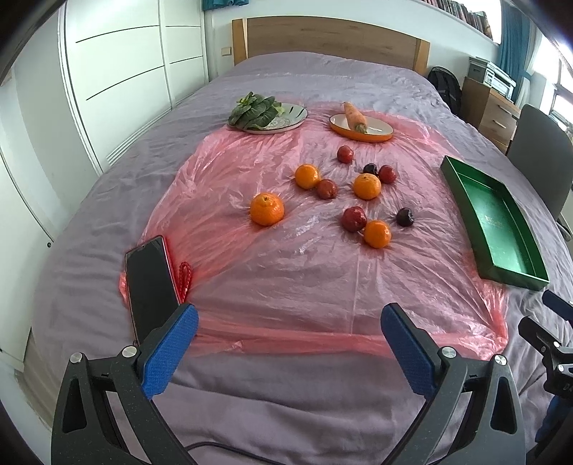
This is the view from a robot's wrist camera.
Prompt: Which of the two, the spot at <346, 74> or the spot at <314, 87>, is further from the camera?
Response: the spot at <346, 74>

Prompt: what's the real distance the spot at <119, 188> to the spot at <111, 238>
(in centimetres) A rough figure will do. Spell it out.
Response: fourteen centimetres

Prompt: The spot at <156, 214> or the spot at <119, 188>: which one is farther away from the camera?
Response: the spot at <119, 188>

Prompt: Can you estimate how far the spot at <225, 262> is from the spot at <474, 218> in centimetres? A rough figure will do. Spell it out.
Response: thirty-nine centimetres

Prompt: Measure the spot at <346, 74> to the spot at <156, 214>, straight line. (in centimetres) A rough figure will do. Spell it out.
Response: one hundred twenty-seven centimetres

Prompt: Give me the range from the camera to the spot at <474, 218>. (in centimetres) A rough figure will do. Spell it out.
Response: twenty-six centimetres

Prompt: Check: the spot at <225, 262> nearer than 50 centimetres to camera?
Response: yes

